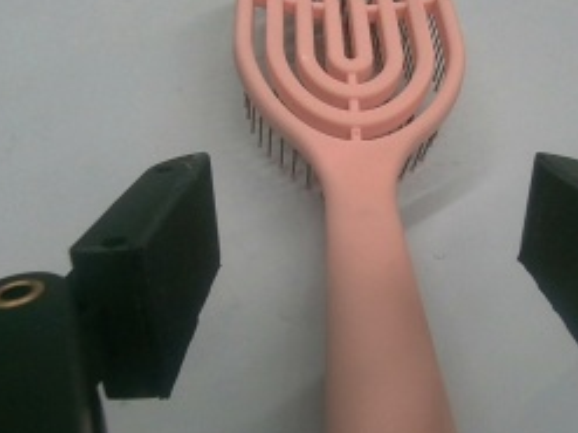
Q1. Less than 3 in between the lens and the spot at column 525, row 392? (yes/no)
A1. no

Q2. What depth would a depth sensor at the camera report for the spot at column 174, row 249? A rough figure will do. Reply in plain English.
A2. From the lens, the spot at column 174, row 249 is about 3 in away.

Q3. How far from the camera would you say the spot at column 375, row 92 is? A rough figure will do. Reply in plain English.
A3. From the viewpoint of this photo, the spot at column 375, row 92 is 6 in away.

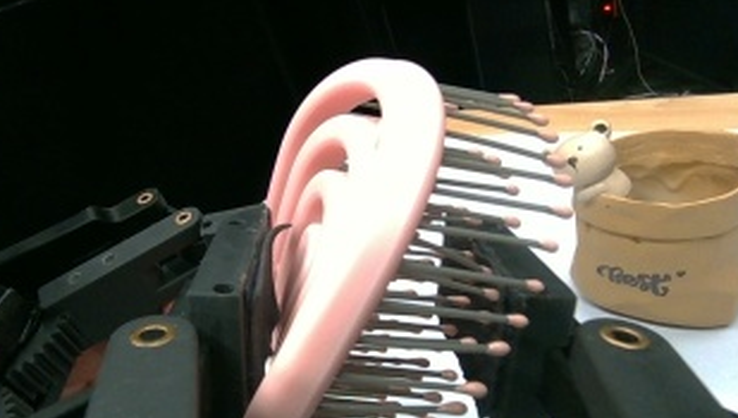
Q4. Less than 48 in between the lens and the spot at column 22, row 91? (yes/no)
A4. yes

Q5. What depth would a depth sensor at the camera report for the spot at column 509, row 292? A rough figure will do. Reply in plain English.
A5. From the lens, the spot at column 509, row 292 is about 3 in away.

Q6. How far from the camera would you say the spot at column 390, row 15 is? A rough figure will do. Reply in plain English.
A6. From the viewpoint of this photo, the spot at column 390, row 15 is 60 in away.

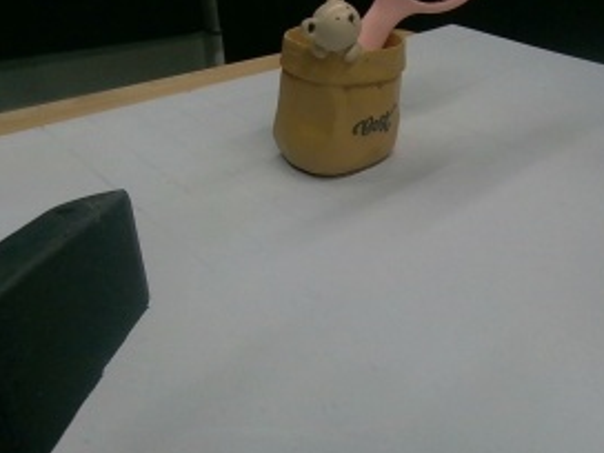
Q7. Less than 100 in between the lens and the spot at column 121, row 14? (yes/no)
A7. yes

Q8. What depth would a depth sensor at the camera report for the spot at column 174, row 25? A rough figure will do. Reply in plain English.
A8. From the lens, the spot at column 174, row 25 is about 70 in away.

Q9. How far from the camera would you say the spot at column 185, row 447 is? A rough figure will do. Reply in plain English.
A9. From the viewpoint of this photo, the spot at column 185, row 447 is 6 in away.

